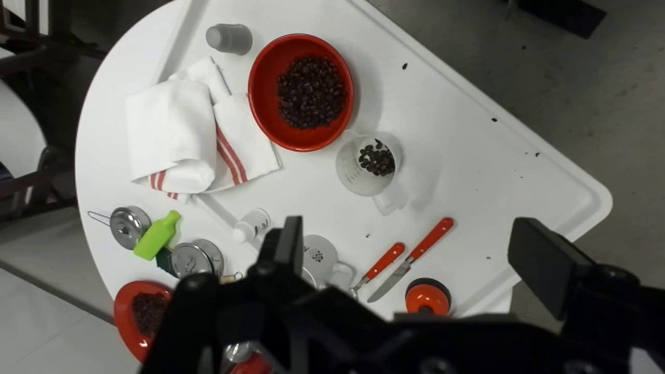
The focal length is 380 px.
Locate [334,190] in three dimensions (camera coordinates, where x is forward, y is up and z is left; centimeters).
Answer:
(62.6, -0.6, -0.4)

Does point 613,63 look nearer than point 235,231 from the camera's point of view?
No

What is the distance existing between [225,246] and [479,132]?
50.6 centimetres

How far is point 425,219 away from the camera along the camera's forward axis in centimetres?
58.5

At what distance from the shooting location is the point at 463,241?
0.57 metres

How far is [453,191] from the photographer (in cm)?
55.8

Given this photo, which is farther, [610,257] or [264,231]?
[610,257]

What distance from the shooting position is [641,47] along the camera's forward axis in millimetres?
1017

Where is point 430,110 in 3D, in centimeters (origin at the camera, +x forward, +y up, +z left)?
(53.6, 10.7, -13.9)

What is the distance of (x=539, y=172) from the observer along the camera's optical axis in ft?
1.67

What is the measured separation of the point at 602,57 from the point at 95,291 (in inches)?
68.03

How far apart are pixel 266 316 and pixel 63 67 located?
204.3 centimetres

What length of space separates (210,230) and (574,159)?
1.07 meters

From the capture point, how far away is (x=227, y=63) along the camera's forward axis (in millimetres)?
627

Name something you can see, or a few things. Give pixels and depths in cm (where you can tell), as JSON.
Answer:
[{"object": "white tray", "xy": [477, 192], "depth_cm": 54.6}, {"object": "red-handled knife", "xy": [429, 241], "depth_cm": 58.1}, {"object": "red bowl", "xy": [267, 98], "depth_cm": 59.1}, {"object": "clear jar", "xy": [353, 174]}]

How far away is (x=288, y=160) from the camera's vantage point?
25.15 inches

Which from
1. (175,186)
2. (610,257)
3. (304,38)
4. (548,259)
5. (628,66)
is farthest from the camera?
(610,257)

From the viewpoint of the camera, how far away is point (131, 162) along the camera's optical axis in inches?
26.50
